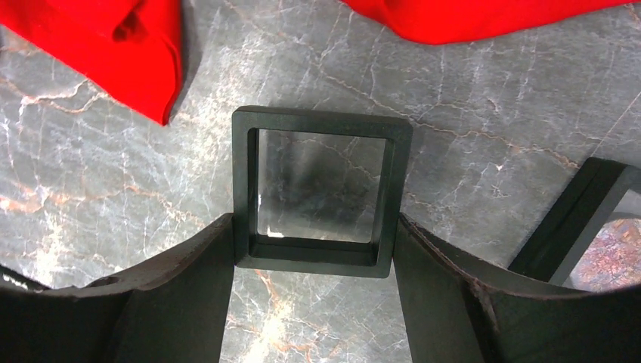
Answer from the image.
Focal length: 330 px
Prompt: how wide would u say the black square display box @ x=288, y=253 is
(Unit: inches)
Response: 2.7

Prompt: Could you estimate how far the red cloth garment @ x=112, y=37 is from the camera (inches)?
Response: 5.5

